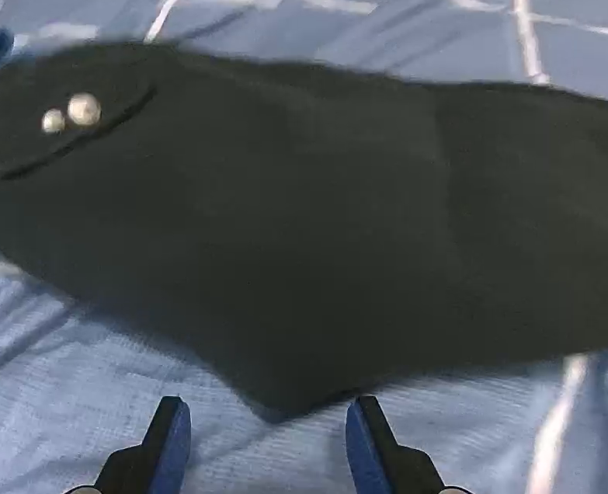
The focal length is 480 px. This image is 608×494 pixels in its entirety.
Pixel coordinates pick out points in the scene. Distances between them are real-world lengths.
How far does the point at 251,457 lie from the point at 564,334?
10.9 cm

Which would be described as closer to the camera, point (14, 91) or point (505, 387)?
point (505, 387)

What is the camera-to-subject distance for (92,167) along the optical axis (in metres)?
0.185

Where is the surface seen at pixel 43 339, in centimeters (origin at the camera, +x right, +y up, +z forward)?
(-11.1, -3.9, 18.1)

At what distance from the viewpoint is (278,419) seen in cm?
15.3

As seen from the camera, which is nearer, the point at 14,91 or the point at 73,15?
the point at 14,91

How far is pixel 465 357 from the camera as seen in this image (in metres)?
0.145

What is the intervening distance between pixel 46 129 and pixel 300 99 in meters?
0.119

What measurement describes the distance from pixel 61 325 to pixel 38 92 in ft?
0.408

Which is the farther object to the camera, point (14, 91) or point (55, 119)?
point (14, 91)

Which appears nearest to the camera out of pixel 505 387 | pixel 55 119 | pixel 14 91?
pixel 505 387

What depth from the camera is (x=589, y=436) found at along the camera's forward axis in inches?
5.44

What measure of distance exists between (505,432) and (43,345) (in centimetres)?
18.4

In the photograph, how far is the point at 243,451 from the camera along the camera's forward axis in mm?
144

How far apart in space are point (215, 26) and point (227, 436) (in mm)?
317

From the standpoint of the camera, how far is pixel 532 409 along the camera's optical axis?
0.480ft

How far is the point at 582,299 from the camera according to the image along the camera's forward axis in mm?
141

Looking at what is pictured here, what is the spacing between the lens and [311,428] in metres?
0.147

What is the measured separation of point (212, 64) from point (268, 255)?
0.129 m

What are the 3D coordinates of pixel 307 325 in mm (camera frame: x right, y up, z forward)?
(1, -25, 154)

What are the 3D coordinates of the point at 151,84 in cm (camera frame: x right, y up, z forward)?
(-7.4, 8.1, 21.8)

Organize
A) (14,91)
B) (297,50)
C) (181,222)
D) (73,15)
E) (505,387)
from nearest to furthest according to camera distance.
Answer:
(505,387) → (181,222) → (14,91) → (297,50) → (73,15)

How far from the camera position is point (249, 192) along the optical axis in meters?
0.178
